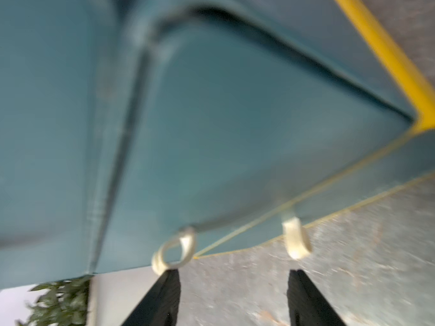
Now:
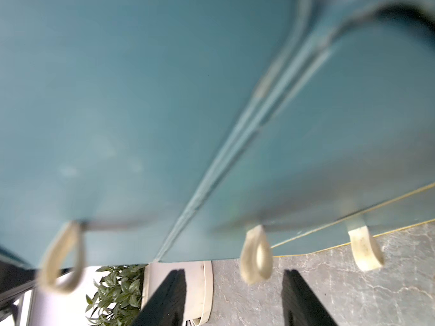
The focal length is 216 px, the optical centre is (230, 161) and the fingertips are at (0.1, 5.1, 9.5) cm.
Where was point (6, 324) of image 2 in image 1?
out of view
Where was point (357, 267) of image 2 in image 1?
[290, 256]
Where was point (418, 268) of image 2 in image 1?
[342, 251]
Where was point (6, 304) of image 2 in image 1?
out of view
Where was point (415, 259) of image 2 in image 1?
[340, 243]
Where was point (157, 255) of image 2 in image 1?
[89, 267]
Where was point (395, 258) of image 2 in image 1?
[325, 243]
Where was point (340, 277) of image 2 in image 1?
[282, 266]
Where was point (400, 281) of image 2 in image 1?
[329, 264]
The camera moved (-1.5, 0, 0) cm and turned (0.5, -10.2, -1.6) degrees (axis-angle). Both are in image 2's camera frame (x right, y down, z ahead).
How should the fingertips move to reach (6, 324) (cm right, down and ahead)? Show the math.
Match in image 1: out of view, so can't triangulate
Depth ≈ 19.0 cm
Right of the camera ≈ -19.8 cm
Down from the camera ≈ 13.4 cm
From the fingertips = (right, down, depth) - fingertips = (-19.8, 13.4, 19.0) - (0.1, 5.1, 9.5) = (-19.9, 8.3, 9.5) cm
Between the fingers? no
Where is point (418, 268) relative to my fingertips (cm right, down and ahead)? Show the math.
Match in image 1: (342, 251)
Lens distortion: small
With the camera's turn undone = (342, 251) rotated by (-0.5, 10.2, 1.6) degrees = (394, 268)
Parallax in x = 394 - 418 = -24 px
Pixels from centre = 394 - 230 = 164 px
Depth = (focal length · move right - pixels from centre · move ahead) / parallax = (216 · (-1.5) - 164 · 0) / (-24) = (-324 - 0) / (-24) = -324 / (-24) = 13.5 cm
Right of the camera ≈ 11.8 cm
Down from the camera ≈ 6.3 cm
From the fingertips = (right, down, depth) - fingertips = (11.8, 6.3, 13.5) - (0.1, 5.1, 9.5) = (11.7, 1.2, 4.0) cm
Between the fingers? no
